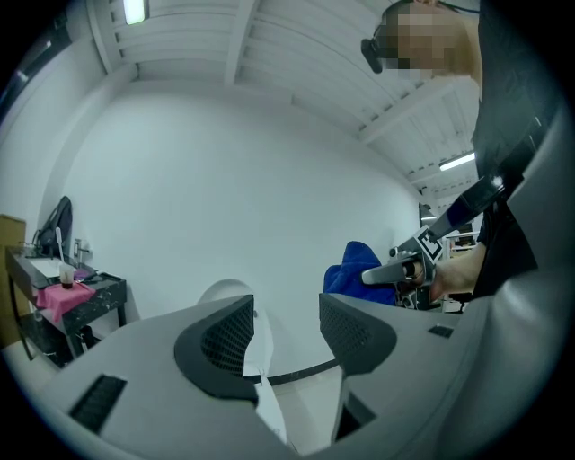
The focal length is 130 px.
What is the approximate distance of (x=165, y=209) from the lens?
0.68 metres

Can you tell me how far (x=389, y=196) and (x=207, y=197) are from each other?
192.0 centimetres

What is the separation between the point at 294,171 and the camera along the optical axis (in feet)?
3.30

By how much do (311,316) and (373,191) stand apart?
1371 mm

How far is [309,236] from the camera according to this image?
3.031ft

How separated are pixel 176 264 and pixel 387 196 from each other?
2.12m

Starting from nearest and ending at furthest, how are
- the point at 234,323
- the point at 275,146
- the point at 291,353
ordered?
the point at 234,323
the point at 291,353
the point at 275,146

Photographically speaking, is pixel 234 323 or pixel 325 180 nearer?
pixel 234 323

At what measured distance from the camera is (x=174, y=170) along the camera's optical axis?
725 millimetres

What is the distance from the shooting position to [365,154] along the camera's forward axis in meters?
1.46

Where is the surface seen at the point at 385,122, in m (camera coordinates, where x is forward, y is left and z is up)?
(1.125, -1.141, 1.242)

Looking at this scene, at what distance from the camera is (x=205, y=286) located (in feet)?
2.22

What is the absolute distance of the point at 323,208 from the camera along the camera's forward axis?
1.02 metres

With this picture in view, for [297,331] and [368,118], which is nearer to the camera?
[297,331]

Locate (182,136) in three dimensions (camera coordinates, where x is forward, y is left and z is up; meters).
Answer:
(0.768, 0.810, 0.721)

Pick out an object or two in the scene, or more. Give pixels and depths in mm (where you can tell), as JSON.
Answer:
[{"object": "lid", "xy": [225, 291], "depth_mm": 627}, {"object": "cloth", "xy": [355, 268]}]

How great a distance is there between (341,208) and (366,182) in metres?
0.56

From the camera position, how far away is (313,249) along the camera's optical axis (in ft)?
2.99
